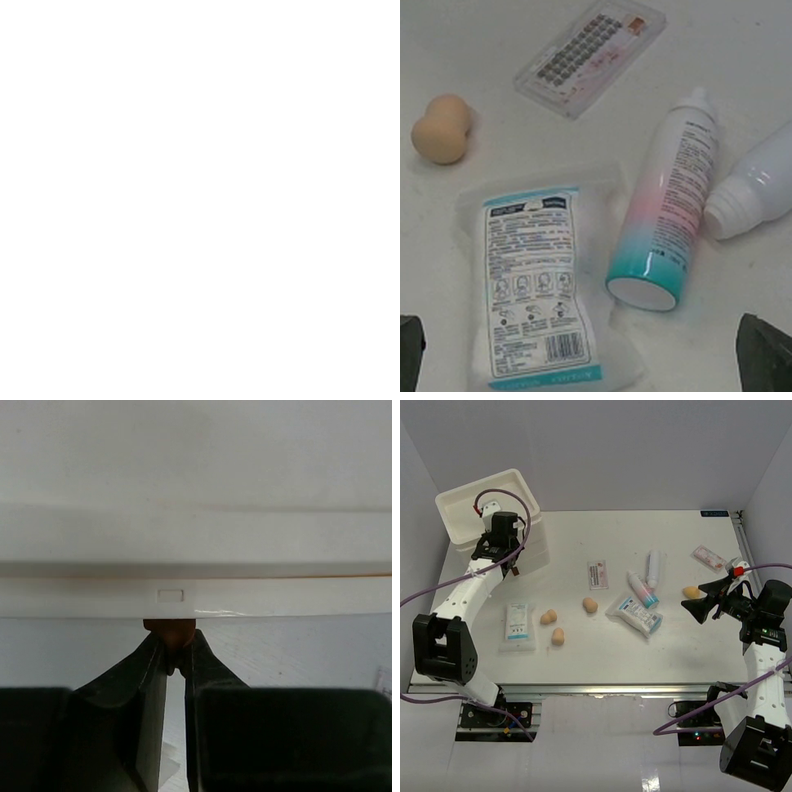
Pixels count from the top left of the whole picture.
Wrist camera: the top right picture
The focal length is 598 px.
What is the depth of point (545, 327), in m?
0.323
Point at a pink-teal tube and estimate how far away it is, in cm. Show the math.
Position in the image: (665, 204)
Edges: (634, 188), (703, 209)
Span in pixels = √((703 - 634)² + (209 - 188)²) = 72 px
Real span ≈ 4.3 cm
Depth = focal length · real span / span in pixels = 598 · 4.3 / 72 = 35.7 cm
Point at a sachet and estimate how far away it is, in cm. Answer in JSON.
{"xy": [531, 280], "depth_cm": 33.5}
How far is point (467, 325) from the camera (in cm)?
37.9
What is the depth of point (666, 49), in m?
0.465
